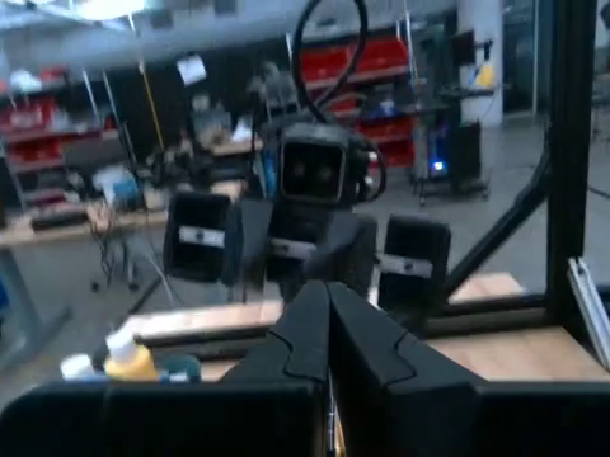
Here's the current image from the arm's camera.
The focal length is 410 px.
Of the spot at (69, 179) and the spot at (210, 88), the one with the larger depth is the spot at (210, 88).
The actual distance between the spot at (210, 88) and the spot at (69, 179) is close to 8.0 ft.
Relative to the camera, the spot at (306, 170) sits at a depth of 0.9 ft.
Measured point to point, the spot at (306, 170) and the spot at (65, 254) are 14.9 ft apart.
